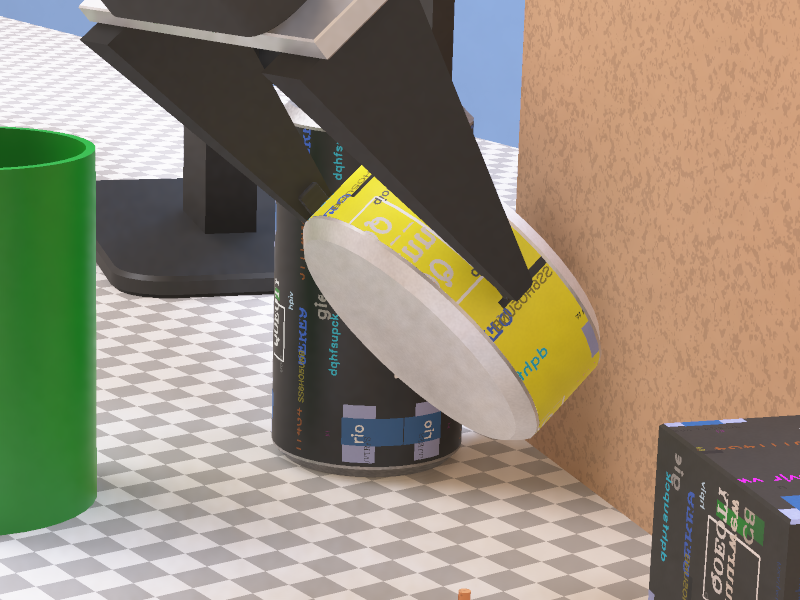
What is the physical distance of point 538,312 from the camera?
565mm

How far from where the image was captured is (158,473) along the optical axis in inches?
28.86

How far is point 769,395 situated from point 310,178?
5.64 inches

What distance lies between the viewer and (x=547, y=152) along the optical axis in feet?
2.454

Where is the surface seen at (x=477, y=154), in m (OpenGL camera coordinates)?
(0.019, 0.035, -0.532)

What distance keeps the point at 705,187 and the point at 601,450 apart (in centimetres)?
11.6

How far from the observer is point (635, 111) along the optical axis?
2.242 feet

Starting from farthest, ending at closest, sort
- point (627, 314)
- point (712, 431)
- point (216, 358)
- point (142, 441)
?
point (216, 358) → point (142, 441) → point (627, 314) → point (712, 431)

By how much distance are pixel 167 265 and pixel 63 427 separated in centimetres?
30.5

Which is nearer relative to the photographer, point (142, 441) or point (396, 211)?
point (396, 211)

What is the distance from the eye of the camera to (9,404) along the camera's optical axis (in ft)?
2.176

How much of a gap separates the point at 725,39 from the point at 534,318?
0.116 meters

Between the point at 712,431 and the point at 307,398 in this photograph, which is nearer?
the point at 712,431

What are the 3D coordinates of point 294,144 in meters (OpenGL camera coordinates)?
(-0.030, 0.044, -0.619)

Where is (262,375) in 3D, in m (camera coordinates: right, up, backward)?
(-0.053, -0.029, -0.850)

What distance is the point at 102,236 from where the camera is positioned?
1030mm

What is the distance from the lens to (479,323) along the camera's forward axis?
558 millimetres

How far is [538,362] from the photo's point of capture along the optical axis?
56.9 cm

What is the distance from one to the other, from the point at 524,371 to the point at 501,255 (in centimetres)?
3.7

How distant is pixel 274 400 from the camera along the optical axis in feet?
2.462

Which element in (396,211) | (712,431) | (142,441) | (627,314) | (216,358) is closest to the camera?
(712,431)

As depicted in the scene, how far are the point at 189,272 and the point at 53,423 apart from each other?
0.297m
